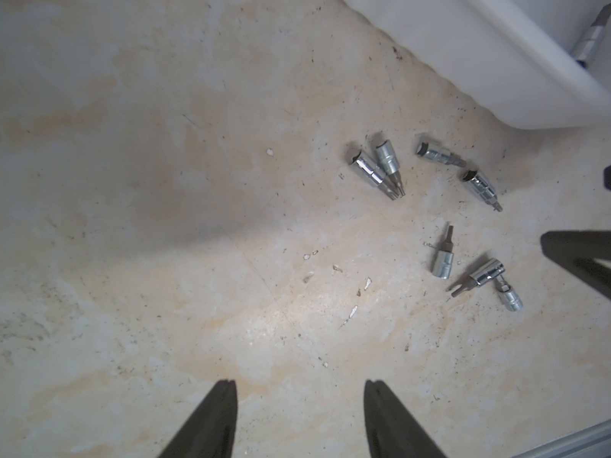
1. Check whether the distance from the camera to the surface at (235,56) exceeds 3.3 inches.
yes
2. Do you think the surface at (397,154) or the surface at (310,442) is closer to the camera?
surface at (397,154)
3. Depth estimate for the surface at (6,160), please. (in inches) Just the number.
4.8
